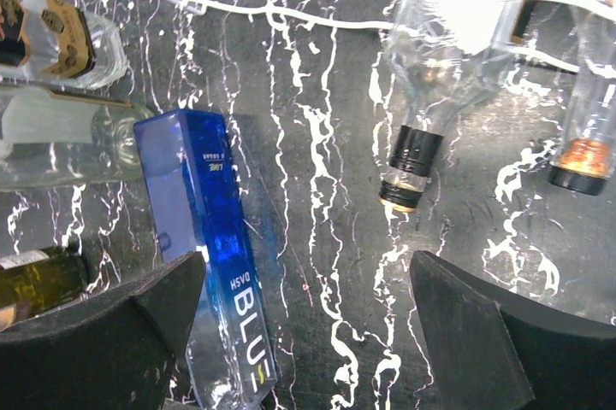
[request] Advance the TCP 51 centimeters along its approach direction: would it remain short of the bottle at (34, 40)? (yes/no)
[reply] no
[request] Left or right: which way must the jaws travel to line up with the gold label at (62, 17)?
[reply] left
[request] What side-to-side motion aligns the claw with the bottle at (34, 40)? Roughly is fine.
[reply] 22 centimeters to the left
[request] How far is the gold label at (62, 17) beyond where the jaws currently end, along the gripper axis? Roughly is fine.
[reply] roughly 26 centimeters
